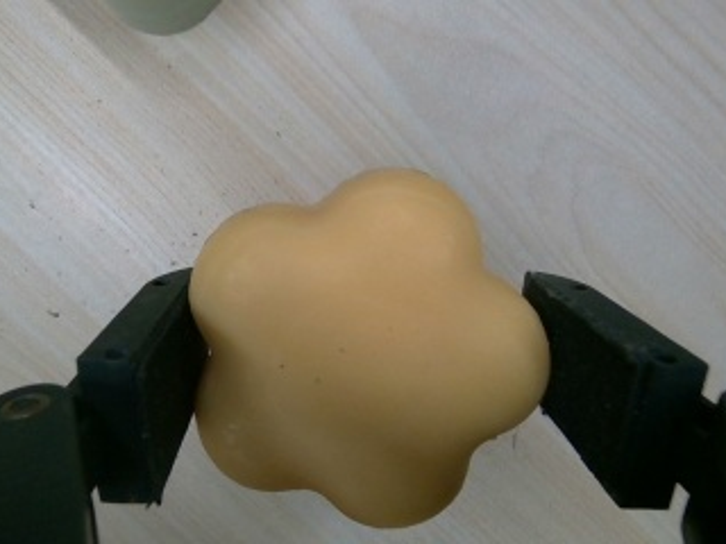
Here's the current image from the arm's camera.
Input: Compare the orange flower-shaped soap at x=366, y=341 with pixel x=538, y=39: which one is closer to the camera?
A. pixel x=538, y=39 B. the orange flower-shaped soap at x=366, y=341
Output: B
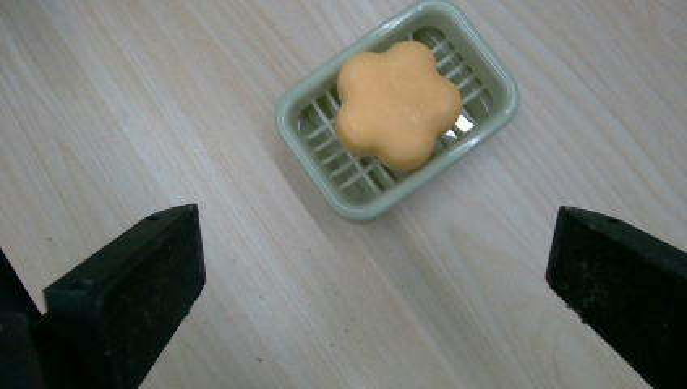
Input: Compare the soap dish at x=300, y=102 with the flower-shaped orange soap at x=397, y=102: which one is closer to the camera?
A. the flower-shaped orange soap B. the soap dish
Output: A
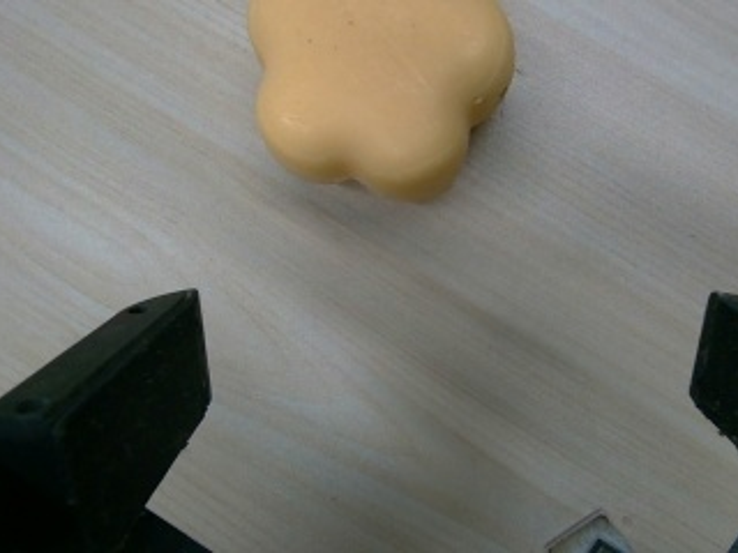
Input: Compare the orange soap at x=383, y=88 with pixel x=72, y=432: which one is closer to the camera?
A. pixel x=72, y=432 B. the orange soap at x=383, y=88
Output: A
